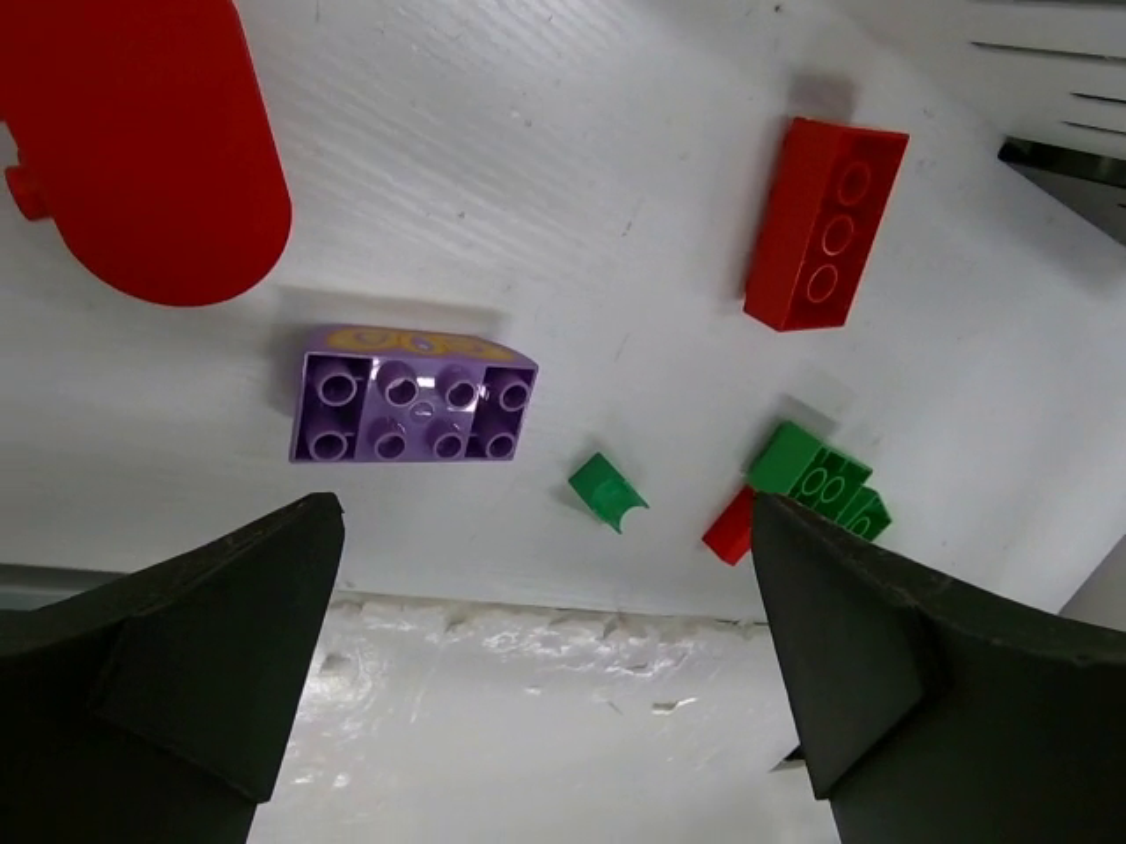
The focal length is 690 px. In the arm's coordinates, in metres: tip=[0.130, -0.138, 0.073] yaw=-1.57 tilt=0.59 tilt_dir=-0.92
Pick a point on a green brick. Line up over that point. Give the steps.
Green brick: pixel (818, 475)
Spot straight below the gripper: (465, 413)
Error right in the image ≈ 0.151 m
Error up in the image ≈ -0.074 m
Image right, in the arm's axes = (cos(yaw), sin(yaw)) = (cos(-1.57), sin(-1.57)) = (0.001, -1.000)
Image up, in the arm's axes = (-sin(yaw), cos(yaw)) = (1.000, 0.001)
Move = error right × image right + error up × image up = 0.151 × (0.001, -1.000) + (-0.074) × (1.000, 0.001) = (-0.074, -0.151) m
Target = tip + move = (0.130, -0.138) + (-0.074, -0.151) = (0.056, -0.289) m
Distance to move = √((-0.074)² + (-0.151)²) = 0.168 m
Lined up to begin with (within 0.02 m)? 0.168 ≥ 0.02, so no
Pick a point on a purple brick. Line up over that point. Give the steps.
Purple brick: pixel (410, 396)
Spot straight below the gripper: (465, 413)
Error right in the image ≈ -0.014 m
Error up in the image ≈ 0.009 m
Image right, in the arm's axes = (cos(yaw), sin(yaw)) = (cos(-1.57), sin(-1.57)) = (0.001, -1.000)
Image up, in the arm's axes = (-sin(yaw), cos(yaw)) = (1.000, 0.001)
Move = error right × image right + error up × image up = -0.014 × (0.001, -1.000) + 0.009 × (1.000, 0.001) = (0.009, 0.014) m
Target = tip + move = (0.130, -0.138) + (0.009, 0.014) = (0.139, -0.124) m
Distance to move = √(0.009² + 0.014²) = 0.017 m
Lined up to begin with (within 0.02 m)? 0.017 < 0.02, so yes
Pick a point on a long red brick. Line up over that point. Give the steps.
Long red brick: pixel (824, 224)
Spot straight below the gripper: (465, 413)
Error right in the image ≈ 0.121 m
Error up in the image ≈ 0.035 m
Image right, in the arm's axes = (cos(yaw), sin(yaw)) = (cos(-1.57), sin(-1.57)) = (0.001, -1.000)
Image up, in the arm's axes = (-sin(yaw), cos(yaw)) = (1.000, 0.001)
Move = error right × image right + error up × image up = 0.121 × (0.001, -1.000) + 0.035 × (1.000, 0.001) = (0.035, -0.121) m
Target = tip + move = (0.130, -0.138) + (0.035, -0.121) = (0.165, -0.259) m
Distance to move = √(0.035² + (-0.121)²) = 0.126 m
Lined up to begin with (within 0.02 m)? 0.126 ≥ 0.02, so no
